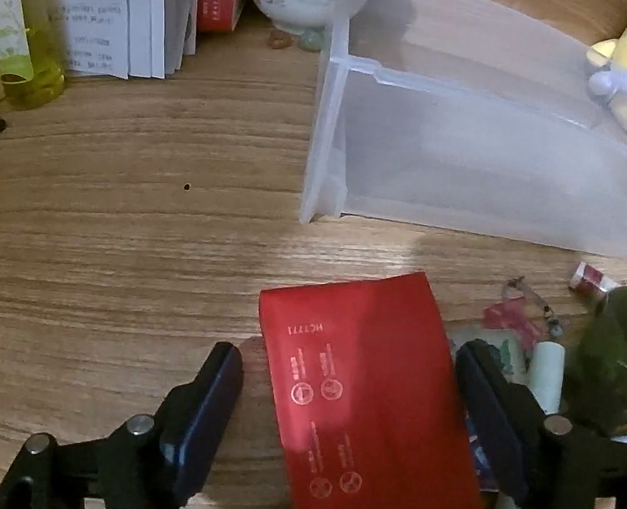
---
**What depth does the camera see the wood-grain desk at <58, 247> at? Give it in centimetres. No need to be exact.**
14 cm.

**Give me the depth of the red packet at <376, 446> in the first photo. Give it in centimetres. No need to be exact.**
9 cm.

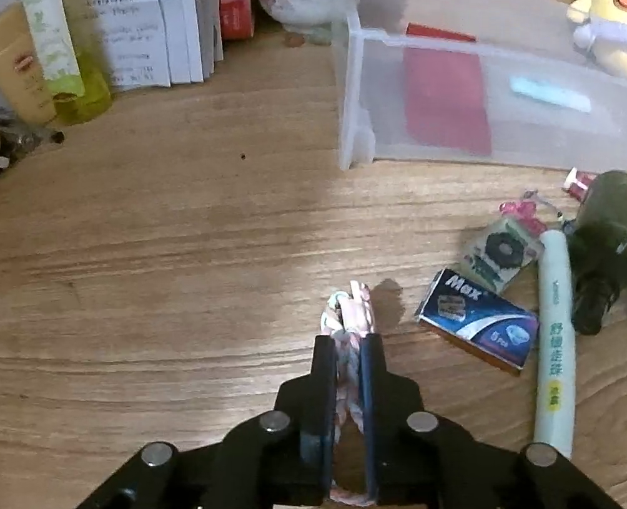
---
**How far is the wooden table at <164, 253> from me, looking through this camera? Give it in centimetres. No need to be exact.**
17 cm.

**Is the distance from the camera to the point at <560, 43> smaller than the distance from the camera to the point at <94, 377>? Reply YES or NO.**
NO.

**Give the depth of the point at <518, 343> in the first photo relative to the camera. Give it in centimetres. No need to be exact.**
14 cm.

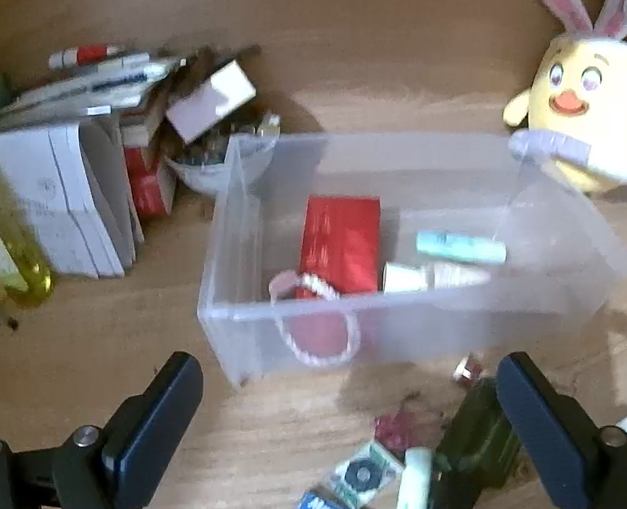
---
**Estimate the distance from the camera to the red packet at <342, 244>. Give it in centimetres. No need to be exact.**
27 cm.

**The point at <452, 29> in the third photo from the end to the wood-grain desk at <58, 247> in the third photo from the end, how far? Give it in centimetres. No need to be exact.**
27 cm.

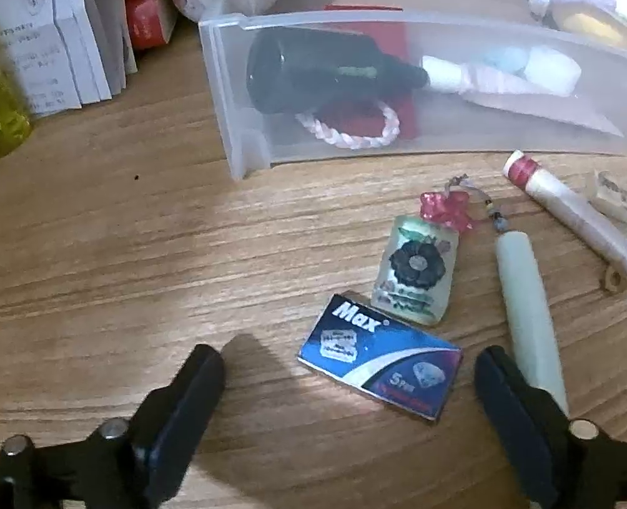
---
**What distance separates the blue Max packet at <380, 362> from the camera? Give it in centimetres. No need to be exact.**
12 cm.

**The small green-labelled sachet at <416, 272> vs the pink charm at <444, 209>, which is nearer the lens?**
The small green-labelled sachet.

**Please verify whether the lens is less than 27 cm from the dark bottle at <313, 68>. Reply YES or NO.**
YES.

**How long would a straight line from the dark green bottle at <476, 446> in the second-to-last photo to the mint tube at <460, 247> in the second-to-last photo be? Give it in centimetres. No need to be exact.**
16 cm.

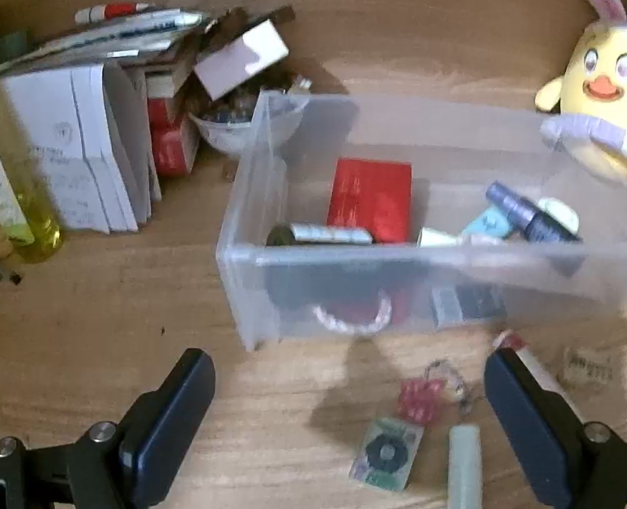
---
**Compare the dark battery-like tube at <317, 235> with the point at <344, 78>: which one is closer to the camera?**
The dark battery-like tube at <317, 235>.

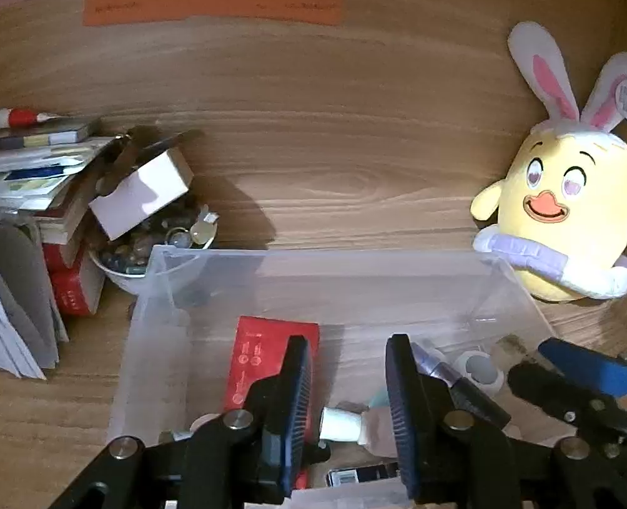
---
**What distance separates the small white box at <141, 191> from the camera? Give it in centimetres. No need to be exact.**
25 cm.

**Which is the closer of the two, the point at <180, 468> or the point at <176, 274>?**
The point at <180, 468>.

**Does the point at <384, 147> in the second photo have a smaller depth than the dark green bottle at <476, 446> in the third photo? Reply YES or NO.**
NO.

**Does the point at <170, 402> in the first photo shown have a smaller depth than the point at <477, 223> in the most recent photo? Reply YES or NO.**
YES.

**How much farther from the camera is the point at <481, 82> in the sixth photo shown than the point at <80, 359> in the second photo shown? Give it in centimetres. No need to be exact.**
18 cm.

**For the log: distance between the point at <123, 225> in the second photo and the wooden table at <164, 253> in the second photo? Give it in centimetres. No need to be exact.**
3 cm.

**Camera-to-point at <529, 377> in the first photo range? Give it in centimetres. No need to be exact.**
13 cm.

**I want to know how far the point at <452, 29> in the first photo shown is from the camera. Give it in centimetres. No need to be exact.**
22 cm.

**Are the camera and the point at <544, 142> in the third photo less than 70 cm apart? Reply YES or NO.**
YES.

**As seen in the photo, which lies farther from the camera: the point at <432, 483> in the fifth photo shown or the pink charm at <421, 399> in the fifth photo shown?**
The pink charm at <421, 399> in the fifth photo shown.

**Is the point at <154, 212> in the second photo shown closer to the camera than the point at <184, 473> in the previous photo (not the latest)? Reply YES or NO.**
NO.

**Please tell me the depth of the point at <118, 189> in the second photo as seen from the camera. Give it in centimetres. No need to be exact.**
19 cm.

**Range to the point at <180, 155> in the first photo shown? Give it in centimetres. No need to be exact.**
18 cm.

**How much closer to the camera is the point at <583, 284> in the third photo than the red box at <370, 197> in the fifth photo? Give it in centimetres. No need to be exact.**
7 cm.

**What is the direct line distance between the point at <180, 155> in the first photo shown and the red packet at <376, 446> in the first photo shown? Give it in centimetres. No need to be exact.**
16 cm.

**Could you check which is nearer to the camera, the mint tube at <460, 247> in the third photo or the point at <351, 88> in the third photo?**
The mint tube at <460, 247> in the third photo.

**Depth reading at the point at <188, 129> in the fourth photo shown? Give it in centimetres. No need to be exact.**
20 cm.

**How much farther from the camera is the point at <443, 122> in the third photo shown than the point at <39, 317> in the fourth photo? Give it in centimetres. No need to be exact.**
28 cm.

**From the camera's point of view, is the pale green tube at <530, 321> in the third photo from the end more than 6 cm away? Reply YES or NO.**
YES.

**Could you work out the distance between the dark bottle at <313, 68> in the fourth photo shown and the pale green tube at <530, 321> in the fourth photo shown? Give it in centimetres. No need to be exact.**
12 cm.

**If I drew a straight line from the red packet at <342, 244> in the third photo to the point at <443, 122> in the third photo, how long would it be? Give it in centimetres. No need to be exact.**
25 cm.

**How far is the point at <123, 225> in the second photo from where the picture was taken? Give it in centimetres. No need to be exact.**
18 cm.

